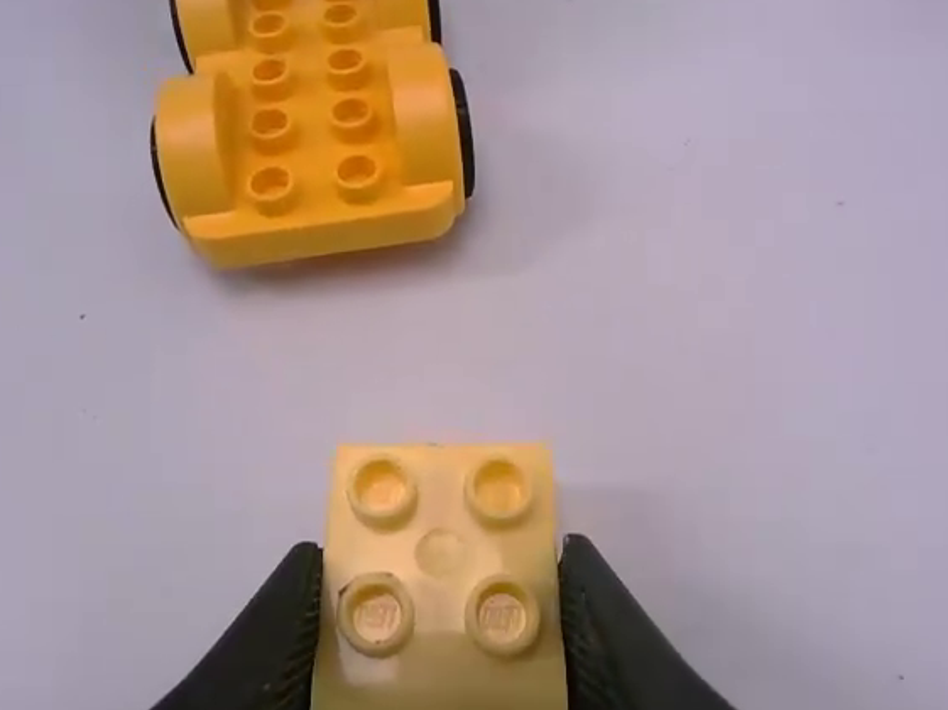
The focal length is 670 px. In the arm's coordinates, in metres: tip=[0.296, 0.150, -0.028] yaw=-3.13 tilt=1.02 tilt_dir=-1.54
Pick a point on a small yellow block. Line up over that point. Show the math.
Small yellow block: at (440, 673)
Spot straight below the gripper: (437, 578)
Gap right in the image: about 0.001 m
Gap up in the image: about -0.013 m
Image right, in the arm's axes = (cos(yaw), sin(yaw)) = (cos(-3.13), sin(-3.13)) = (-1.000, -0.012)
Image up, in the arm's axes = (-sin(yaw), cos(yaw)) = (0.012, -1.000)
Move = gap right * image right + gap up * image up = 0.001 * (-1.000, -0.012) + (-0.013) * (0.012, -1.000) = (-0.001, 0.013) m
Goal = tip + move = (0.296, 0.150) + (-0.001, 0.013) = (0.295, 0.163) m
Distance to move = sqrt((-0.001)^2 + 0.013^2) = 0.013 m
Already lined up (within 0.02 m)? 0.013 < 0.02, so yes
